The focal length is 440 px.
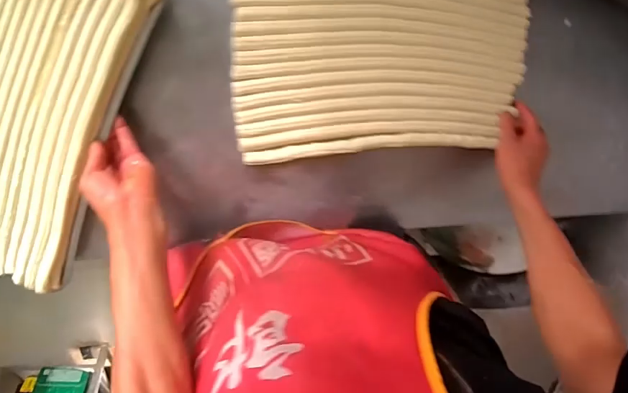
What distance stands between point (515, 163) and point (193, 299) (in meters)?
0.44

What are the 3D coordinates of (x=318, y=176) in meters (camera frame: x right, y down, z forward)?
(0.006, -0.028, 0.606)

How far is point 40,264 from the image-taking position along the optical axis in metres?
0.49

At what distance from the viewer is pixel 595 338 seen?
367 millimetres

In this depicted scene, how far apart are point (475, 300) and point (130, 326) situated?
0.76 meters

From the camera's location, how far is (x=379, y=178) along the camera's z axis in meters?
0.63

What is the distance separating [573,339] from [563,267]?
8.7 cm

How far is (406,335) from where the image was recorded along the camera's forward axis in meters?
0.29

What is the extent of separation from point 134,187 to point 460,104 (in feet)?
1.43

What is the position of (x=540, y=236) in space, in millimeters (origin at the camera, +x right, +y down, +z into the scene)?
(271, 42, 479)

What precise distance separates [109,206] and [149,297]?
0.10 metres

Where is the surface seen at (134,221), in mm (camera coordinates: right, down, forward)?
(-179, 21, 412)

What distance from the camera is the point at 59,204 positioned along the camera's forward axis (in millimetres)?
477

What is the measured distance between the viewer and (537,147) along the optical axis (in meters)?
0.56

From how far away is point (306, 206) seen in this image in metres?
0.62

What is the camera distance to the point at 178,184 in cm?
58.9

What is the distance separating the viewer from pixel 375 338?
0.936 feet
